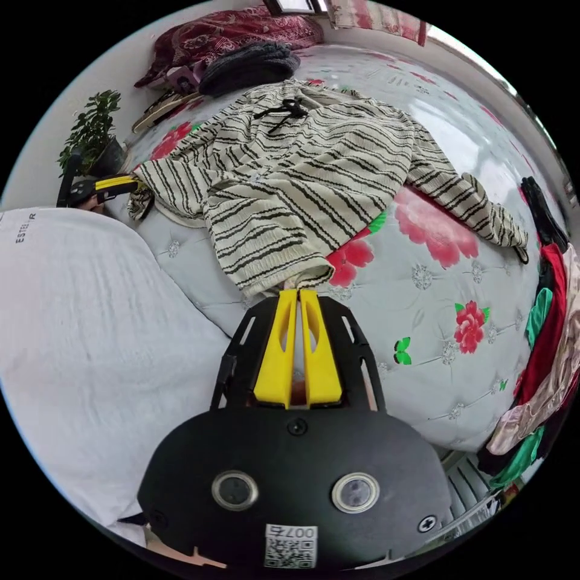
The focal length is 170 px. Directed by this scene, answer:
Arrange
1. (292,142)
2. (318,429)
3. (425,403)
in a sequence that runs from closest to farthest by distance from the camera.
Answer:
(318,429)
(425,403)
(292,142)

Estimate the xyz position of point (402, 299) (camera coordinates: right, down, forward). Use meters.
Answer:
(0.166, 0.007, 0.221)

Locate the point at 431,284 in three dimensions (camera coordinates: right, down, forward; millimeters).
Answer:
(223, -17, 213)

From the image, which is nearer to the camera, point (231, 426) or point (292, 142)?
point (231, 426)

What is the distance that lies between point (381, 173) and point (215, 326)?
0.380m

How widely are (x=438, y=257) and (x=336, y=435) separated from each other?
1.004 feet

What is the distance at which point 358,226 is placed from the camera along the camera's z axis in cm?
23.6

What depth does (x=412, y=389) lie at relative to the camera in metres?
0.201

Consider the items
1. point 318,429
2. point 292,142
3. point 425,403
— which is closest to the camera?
point 318,429

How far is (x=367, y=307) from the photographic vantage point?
0.229 m

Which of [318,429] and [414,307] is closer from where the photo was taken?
[318,429]

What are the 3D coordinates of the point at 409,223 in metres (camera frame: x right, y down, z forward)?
(0.198, -0.119, 0.225)

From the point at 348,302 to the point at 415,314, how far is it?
108mm

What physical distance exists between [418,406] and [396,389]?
0.212 ft

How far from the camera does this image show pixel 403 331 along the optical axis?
0.705 ft

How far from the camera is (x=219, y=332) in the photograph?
25.6 cm

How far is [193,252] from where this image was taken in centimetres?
28.5

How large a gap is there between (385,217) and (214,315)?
32.5 centimetres

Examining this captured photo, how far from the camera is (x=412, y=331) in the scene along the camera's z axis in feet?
0.698

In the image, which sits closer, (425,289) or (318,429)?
(318,429)

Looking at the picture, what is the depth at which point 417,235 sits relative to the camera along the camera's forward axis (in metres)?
0.222

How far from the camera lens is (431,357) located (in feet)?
0.661

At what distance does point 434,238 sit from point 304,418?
0.321m
